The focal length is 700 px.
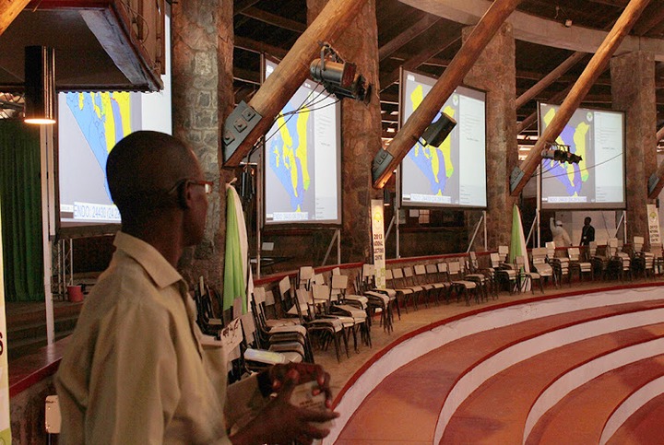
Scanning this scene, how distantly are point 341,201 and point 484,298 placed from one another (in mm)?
3231

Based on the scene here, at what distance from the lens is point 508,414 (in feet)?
18.8

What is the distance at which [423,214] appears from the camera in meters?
18.7

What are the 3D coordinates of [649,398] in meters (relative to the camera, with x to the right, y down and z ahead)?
(3.50, 1.94, 7.66)

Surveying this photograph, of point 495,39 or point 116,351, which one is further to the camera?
point 495,39

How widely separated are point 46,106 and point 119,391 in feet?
8.55

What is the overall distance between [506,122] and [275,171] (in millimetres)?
7400

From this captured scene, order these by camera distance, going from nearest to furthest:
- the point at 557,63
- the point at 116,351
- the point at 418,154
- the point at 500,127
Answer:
the point at 116,351 < the point at 418,154 < the point at 500,127 < the point at 557,63

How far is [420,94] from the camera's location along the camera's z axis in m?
10.8

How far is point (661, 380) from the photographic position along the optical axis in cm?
795

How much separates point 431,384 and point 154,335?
17.2ft

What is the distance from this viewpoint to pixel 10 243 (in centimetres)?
920

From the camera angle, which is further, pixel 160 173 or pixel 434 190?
pixel 434 190

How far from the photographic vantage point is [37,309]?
722 cm

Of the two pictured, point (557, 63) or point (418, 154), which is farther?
point (557, 63)

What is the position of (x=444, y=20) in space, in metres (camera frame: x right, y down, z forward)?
(2.34, -4.19, 14.42)

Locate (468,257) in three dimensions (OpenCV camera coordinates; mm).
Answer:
(2327, 595, 11812)

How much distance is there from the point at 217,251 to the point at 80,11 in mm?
4003

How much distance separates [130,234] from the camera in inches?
45.6

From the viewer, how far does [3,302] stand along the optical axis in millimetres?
2193

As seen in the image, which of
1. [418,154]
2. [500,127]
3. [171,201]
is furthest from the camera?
[500,127]

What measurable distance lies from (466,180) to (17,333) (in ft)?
27.5

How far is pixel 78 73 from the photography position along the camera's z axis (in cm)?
347
